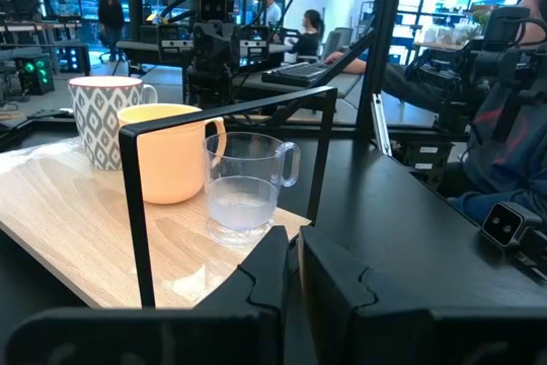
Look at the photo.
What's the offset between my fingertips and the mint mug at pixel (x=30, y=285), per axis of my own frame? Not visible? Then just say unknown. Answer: unknown
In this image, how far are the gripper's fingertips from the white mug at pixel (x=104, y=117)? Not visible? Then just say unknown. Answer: 35.3 cm
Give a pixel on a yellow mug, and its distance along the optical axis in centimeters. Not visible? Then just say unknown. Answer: (x=175, y=153), 32.1 cm
